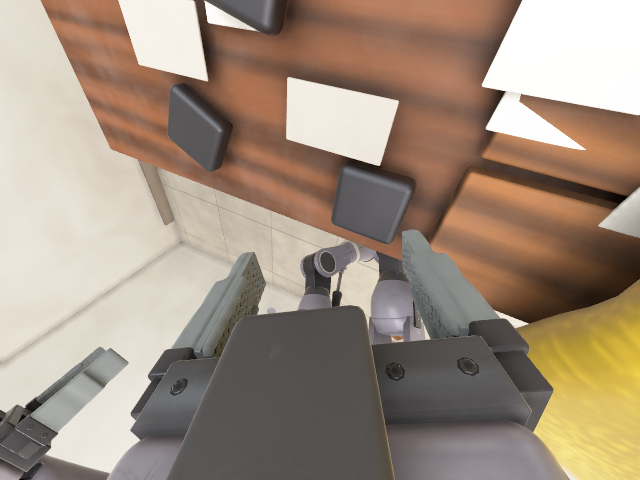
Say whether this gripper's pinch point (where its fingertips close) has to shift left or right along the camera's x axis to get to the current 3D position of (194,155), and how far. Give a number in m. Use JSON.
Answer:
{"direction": "left", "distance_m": 0.166}

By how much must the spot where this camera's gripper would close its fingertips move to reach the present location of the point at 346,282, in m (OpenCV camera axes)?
(0.168, 0.266, 1.390)

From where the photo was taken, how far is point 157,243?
1969 mm

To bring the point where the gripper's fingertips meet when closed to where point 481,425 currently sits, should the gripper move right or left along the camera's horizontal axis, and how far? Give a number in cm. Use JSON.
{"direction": "right", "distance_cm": 2.7}

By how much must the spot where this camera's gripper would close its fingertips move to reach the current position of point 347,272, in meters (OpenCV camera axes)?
(0.168, 0.192, 1.332)

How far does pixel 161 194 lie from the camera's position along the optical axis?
1.82 metres

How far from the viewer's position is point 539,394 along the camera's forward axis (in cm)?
6.1

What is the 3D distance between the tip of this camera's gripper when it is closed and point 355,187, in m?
0.10

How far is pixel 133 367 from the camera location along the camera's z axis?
1390 mm

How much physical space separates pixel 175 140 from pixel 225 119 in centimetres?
8.2

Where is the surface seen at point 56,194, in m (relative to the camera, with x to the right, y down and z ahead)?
(-1.435, -0.248, 1.284)

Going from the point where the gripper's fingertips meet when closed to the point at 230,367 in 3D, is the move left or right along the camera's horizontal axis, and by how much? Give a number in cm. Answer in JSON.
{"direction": "left", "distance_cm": 2.3}

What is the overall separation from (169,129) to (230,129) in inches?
3.37

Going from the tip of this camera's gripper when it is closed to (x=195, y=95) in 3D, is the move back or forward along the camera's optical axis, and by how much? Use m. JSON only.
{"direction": "forward", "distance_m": 0.107}

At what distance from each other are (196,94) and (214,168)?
0.271 feet

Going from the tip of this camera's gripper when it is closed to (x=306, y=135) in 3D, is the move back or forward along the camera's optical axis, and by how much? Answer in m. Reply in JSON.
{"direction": "forward", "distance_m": 0.067}

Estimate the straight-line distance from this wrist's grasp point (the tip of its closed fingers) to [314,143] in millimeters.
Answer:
126

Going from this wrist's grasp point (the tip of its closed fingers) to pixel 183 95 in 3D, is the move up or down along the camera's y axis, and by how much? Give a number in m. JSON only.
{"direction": "up", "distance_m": 0.171}

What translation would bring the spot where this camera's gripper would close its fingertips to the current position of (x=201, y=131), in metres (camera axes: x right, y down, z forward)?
(-0.143, -0.139, 0.116)

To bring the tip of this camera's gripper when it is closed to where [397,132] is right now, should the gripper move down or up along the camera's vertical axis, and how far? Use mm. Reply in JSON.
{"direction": "up", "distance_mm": 109}
